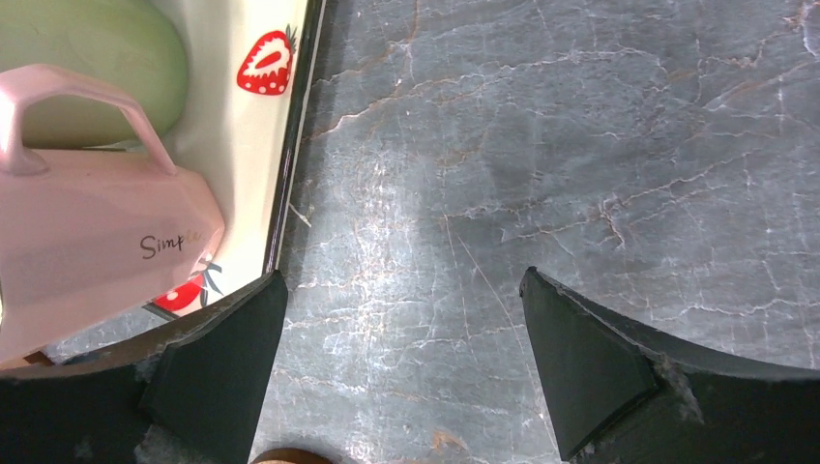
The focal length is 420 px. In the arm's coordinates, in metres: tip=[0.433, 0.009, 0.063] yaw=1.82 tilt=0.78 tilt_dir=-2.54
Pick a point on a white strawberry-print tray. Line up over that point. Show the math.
White strawberry-print tray: at (229, 140)
Where the gripper would land: (442, 250)
Offset right in the image: about -0.119 m
Offset up in the image: about 0.053 m
Image right, in the arm's axes = (cos(yaw), sin(yaw)) = (cos(1.82), sin(1.82)) = (-0.247, 0.969)
Image up, in the arm's axes = (-sin(yaw), cos(yaw)) = (-0.969, -0.247)
Move = offset right * image right + offset up * image up = -0.119 * (-0.247, 0.969) + 0.053 * (-0.969, -0.247) = (-0.022, -0.128) m
Target = tip + move = (0.433, 0.009) + (-0.022, -0.128) = (0.411, -0.119) m
Distance to move = sqrt((-0.022)^2 + (-0.128)^2) = 0.130 m
Lined up already (within 0.02 m)? 0.130 >= 0.02, so no
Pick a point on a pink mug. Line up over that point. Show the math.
Pink mug: at (112, 224)
Where the gripper would land: (442, 250)
Offset right in the image: about -0.116 m
Offset up in the image: about 0.017 m
Image right, in the arm's axes = (cos(yaw), sin(yaw)) = (cos(1.82), sin(1.82)) = (-0.247, 0.969)
Image up, in the arm's axes = (-sin(yaw), cos(yaw)) = (-0.969, -0.247)
Move = offset right * image right + offset up * image up = -0.116 * (-0.247, 0.969) + 0.017 * (-0.969, -0.247) = (0.012, -0.117) m
Target = tip + move = (0.433, 0.009) + (0.012, -0.117) = (0.445, -0.108) m
Distance to move = sqrt(0.012^2 + (-0.117)^2) = 0.118 m
Lined up already (within 0.02 m)? 0.118 >= 0.02, so no
